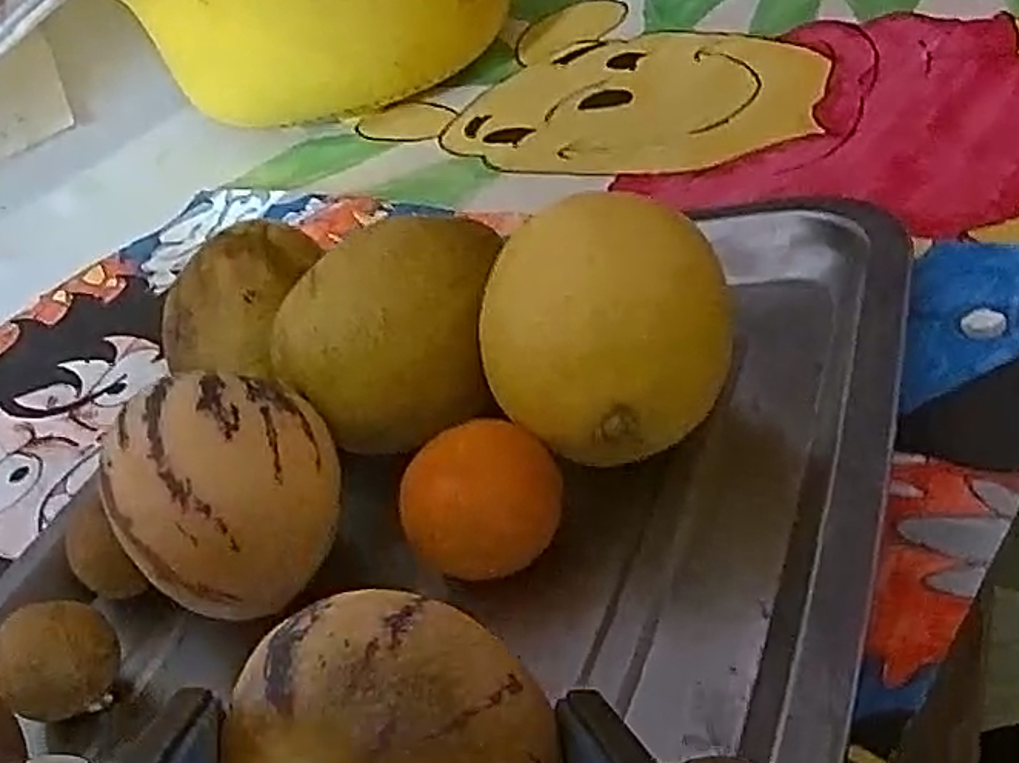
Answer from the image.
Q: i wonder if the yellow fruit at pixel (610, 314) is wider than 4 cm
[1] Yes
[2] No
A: 1
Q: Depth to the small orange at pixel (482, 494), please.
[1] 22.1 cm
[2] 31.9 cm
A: 1
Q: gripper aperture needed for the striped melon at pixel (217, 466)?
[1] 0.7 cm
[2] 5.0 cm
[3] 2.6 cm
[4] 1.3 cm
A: 2
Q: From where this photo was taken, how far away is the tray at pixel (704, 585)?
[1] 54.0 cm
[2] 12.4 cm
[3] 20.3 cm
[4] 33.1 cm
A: 3
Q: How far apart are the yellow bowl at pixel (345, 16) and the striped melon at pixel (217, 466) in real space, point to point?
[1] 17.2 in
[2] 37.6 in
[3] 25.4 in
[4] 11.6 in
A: 4
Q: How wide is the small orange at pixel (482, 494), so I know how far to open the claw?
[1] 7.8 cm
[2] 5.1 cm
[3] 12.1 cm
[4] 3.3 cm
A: 4
